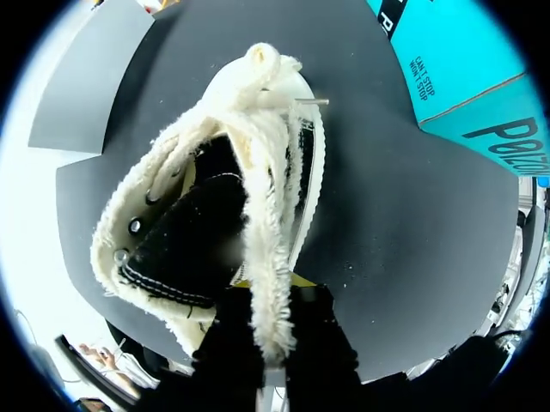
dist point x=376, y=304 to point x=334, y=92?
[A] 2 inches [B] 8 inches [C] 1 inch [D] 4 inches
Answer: [B]
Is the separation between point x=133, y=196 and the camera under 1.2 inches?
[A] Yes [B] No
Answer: [B]
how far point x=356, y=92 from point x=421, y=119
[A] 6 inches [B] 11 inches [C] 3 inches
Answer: [C]
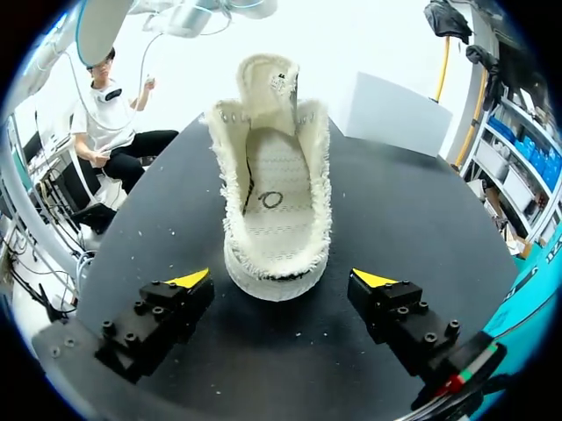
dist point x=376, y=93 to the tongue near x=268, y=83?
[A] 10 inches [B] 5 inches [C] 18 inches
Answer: [A]
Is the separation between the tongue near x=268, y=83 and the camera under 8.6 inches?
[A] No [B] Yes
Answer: [B]
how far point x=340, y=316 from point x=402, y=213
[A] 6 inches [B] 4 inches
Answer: [A]
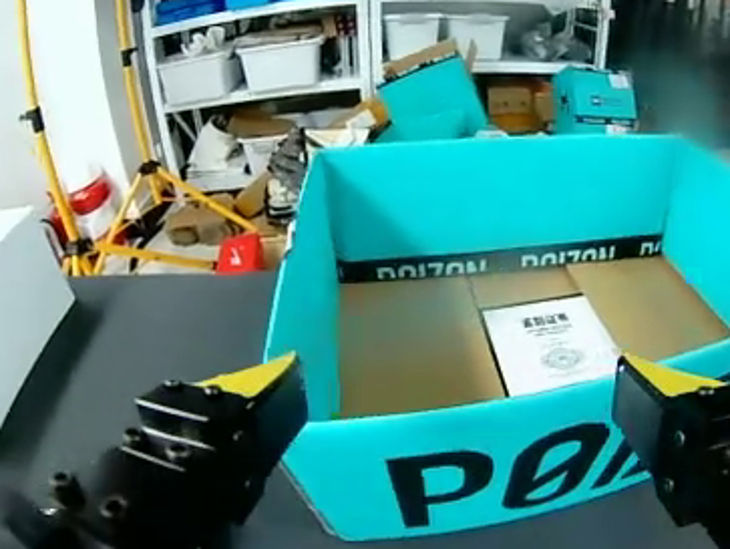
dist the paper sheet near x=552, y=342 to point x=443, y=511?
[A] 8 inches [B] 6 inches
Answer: [A]
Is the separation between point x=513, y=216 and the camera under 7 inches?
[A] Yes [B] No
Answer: [B]
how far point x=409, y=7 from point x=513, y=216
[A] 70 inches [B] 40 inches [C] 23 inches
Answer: [A]
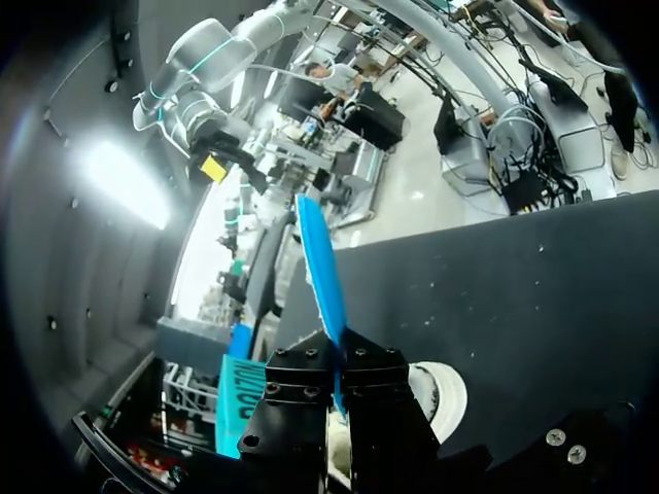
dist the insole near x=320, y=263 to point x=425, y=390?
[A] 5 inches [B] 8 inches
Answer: [A]
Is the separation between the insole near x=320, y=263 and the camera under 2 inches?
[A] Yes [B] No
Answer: [B]
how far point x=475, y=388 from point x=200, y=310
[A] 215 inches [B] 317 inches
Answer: [A]
